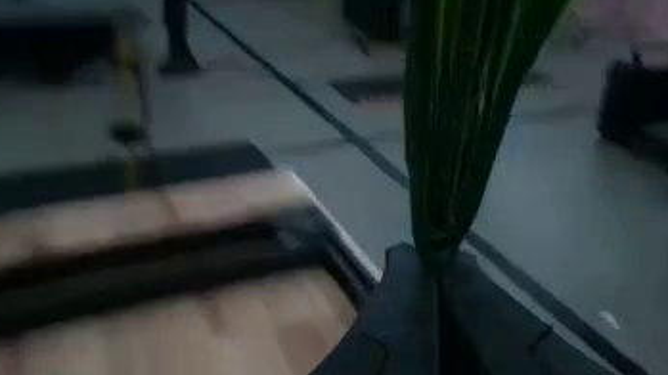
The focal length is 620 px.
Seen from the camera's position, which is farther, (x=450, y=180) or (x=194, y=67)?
(x=194, y=67)

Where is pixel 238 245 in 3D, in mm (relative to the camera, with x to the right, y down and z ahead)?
(-80, 49, 536)

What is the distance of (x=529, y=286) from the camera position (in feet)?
6.29

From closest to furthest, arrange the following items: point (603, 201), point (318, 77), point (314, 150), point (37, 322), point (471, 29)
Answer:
point (471, 29) < point (37, 322) < point (603, 201) < point (314, 150) < point (318, 77)

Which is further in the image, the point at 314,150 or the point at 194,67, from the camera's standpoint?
the point at 194,67

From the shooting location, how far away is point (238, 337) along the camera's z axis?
447 millimetres

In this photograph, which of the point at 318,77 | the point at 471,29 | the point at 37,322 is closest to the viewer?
the point at 471,29

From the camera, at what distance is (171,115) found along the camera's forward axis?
10.735ft

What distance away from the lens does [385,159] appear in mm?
2776

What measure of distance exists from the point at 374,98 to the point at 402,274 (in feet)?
11.40

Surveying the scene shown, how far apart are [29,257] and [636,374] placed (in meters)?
1.53

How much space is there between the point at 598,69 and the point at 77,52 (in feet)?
12.86

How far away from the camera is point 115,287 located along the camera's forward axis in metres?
0.48

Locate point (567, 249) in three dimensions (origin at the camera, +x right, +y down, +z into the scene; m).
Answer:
(0.809, 0.214, 2.103)

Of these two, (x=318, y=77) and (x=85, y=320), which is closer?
(x=85, y=320)

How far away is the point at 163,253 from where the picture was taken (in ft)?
1.72

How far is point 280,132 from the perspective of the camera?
3.09m

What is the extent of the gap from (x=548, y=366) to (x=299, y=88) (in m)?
3.63

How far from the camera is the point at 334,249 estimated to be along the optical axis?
522 millimetres

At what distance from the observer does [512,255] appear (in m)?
2.08

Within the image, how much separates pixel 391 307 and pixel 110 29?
807 mm

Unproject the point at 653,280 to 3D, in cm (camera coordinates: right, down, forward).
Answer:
(102.8, 29.8, 193.2)

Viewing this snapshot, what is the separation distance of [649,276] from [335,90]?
213.8 cm
